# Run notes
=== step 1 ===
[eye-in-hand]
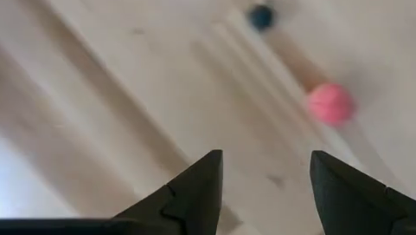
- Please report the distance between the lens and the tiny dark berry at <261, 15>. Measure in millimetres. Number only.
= 162
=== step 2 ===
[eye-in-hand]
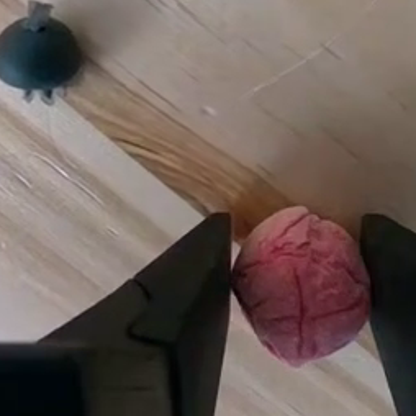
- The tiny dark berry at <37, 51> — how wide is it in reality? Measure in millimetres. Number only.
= 15
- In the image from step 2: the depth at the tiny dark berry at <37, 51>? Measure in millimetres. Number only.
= 95
